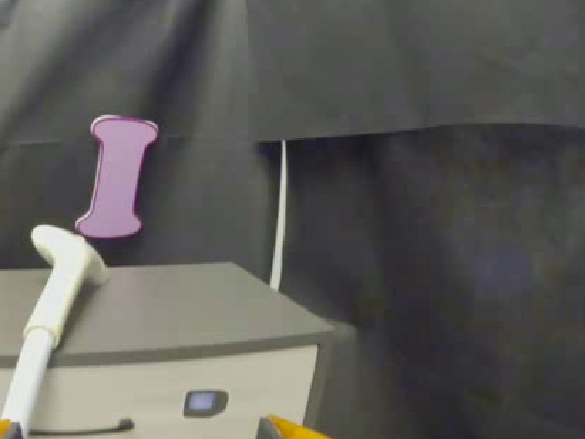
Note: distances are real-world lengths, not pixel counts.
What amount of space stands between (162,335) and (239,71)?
30.93 inches

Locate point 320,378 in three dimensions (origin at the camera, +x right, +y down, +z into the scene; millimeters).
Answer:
(38, 189, 471)

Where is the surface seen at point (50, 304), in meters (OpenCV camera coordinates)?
(-0.205, 0.083, 0.355)

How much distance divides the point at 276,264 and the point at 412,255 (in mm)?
404

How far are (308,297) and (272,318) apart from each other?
0.524 meters

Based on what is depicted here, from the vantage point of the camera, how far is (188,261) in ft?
3.289

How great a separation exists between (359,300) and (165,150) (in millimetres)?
529

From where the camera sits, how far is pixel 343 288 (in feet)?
2.974

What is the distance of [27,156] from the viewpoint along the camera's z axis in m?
0.792

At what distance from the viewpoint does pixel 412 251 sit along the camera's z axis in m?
0.763

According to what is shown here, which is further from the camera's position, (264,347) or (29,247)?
(29,247)

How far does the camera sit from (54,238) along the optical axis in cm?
50.4

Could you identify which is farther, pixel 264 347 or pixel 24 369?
pixel 264 347

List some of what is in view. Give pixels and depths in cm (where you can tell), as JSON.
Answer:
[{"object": "thin white cord", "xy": [281, 211]}, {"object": "white garment steamer", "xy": [49, 319], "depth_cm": 33.5}, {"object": "grey cabinet", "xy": [77, 412], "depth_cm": 35.9}]

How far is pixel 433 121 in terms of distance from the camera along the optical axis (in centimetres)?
64.2

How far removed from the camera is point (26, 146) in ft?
2.585

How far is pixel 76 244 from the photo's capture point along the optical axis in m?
0.494
